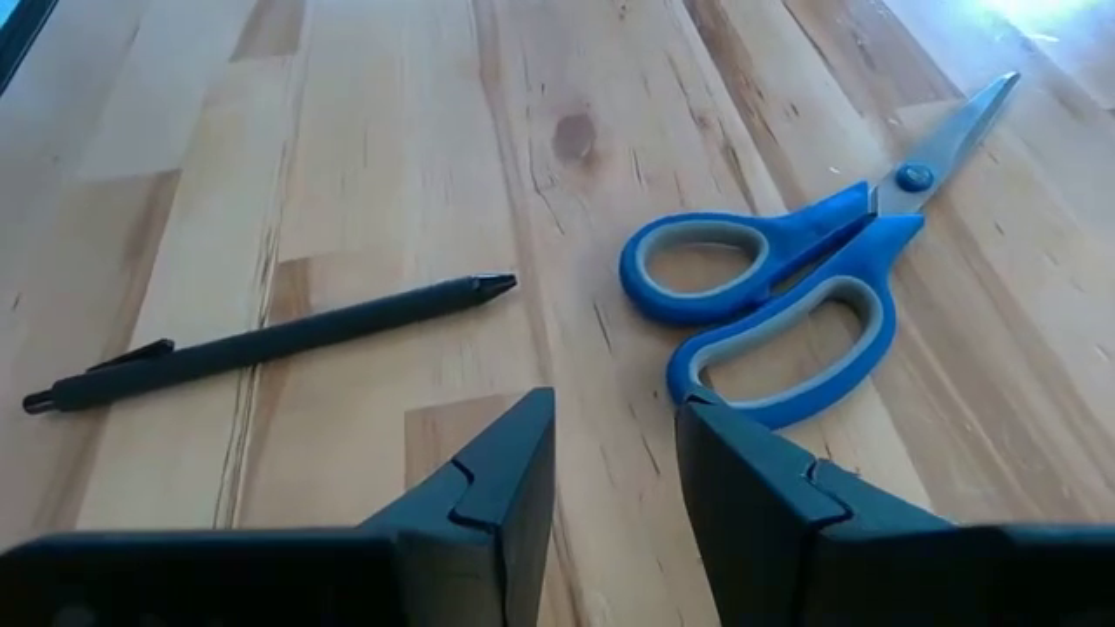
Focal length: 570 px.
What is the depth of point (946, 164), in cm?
19.4
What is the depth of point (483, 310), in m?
0.18
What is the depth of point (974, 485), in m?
0.14
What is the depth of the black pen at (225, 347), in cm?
16.3
